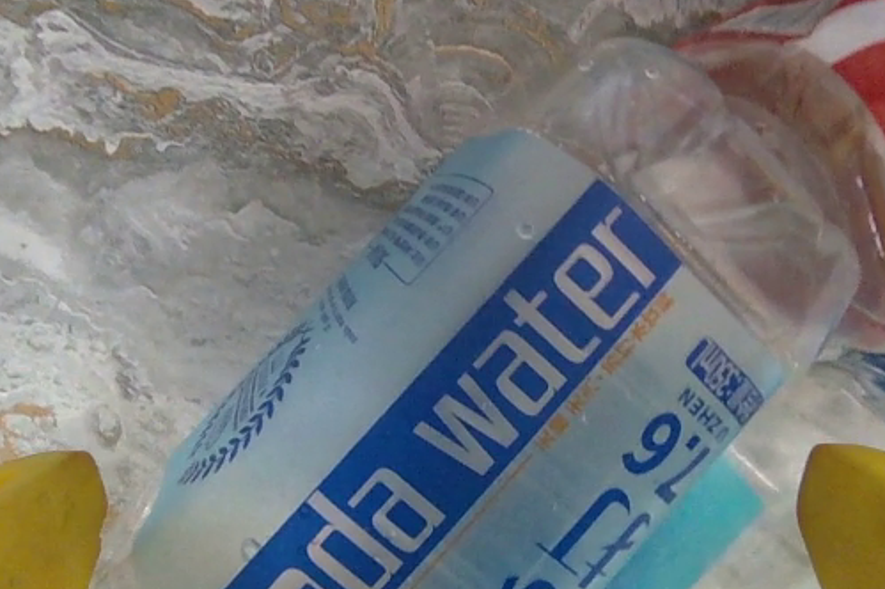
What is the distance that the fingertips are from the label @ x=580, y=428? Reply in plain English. I'd put it at 0.02 m.
